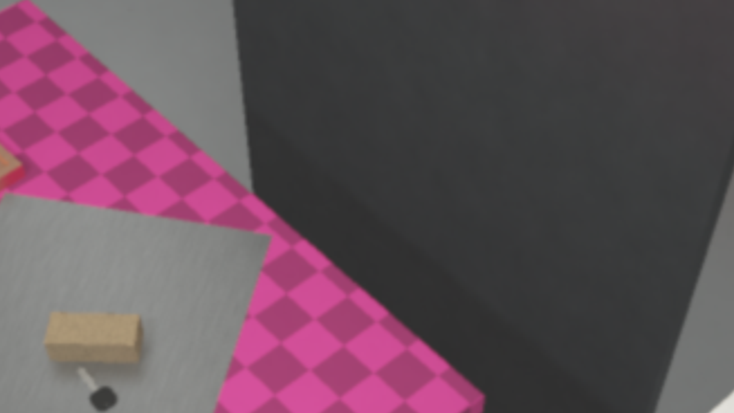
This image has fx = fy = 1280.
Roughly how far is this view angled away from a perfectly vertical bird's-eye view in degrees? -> 42
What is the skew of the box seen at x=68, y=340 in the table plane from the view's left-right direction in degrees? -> 2
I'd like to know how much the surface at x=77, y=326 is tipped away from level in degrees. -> 0
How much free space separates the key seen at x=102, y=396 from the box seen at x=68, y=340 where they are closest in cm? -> 0.7
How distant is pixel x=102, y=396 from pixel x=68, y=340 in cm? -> 5.5
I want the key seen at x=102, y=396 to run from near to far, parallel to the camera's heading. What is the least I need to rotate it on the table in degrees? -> 38
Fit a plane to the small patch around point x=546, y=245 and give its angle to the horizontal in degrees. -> 90
